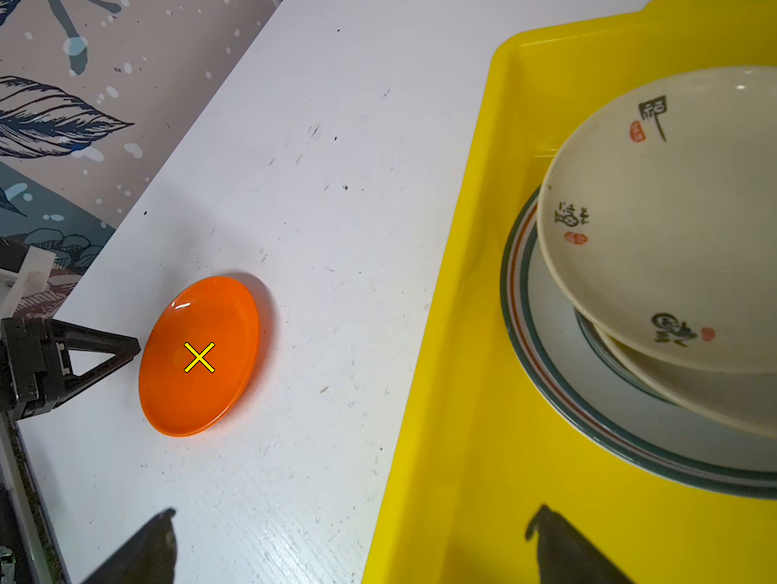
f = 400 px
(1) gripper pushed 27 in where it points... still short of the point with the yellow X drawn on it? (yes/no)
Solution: No
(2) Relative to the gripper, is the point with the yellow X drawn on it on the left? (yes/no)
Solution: Yes
